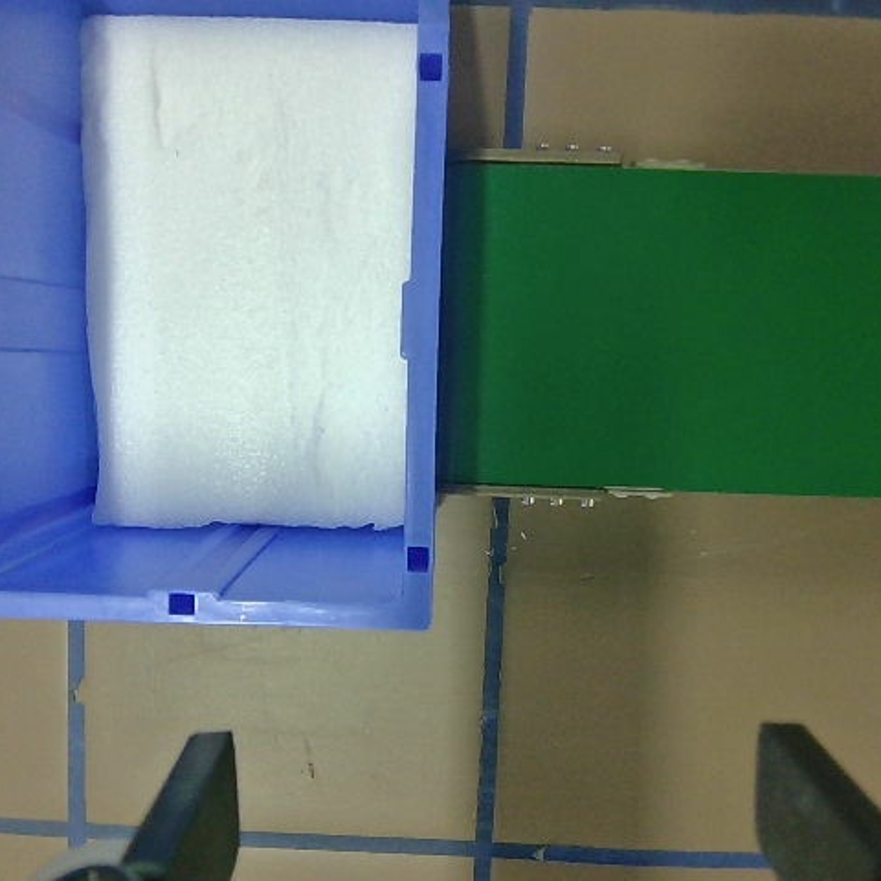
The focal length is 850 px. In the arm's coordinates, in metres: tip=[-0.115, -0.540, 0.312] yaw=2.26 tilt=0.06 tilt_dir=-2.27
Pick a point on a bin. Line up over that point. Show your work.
Bin: at (6, 278)
Spot straight below the gripper: (456, 512)
Offset right in the picture ~ -0.196 m
Offset up in the picture ~ 0.122 m
Picture right, in the arm's axes = (cos(yaw), sin(yaw)) = (cos(2.26), sin(2.26)) = (-0.636, 0.772)
Picture up, in the arm's axes = (-sin(yaw), cos(yaw)) = (-0.772, -0.636)
Move = offset right * picture right + offset up * picture up = -0.196 * (-0.636, 0.772) + 0.122 * (-0.772, -0.636) = (0.030, -0.229) m
Target = tip + move = (-0.115, -0.540) + (0.030, -0.229) = (-0.085, -0.769) m
Distance to move = sqrt(0.030**2 + (-0.229)**2) = 0.231 m
Lined up to begin with (within 0.02 m)? 0.231 >= 0.02, so no
